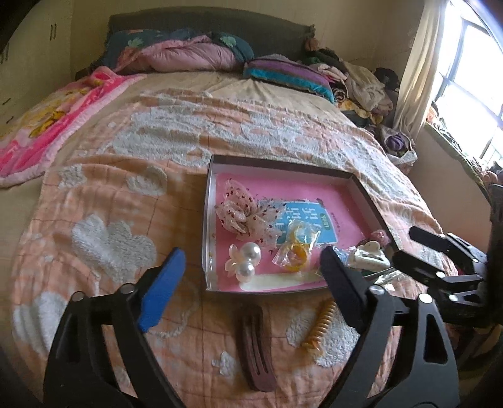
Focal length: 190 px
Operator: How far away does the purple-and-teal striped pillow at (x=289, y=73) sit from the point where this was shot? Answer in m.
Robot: It's 0.967m away.
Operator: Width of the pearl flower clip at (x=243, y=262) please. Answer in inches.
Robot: 1.3in or so.
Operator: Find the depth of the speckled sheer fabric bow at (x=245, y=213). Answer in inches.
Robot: 9.9in from the camera.
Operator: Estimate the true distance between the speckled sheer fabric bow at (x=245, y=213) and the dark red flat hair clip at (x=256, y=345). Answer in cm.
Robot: approx 16.4cm
